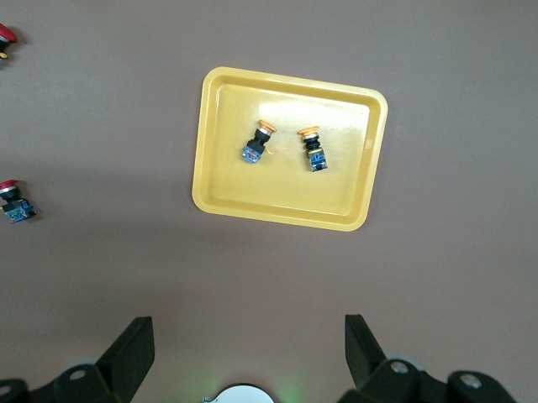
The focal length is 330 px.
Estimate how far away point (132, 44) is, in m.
0.588
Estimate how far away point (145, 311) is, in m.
0.682
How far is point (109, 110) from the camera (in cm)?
60.9
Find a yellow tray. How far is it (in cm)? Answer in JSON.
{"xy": [287, 196], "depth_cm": 63.9}
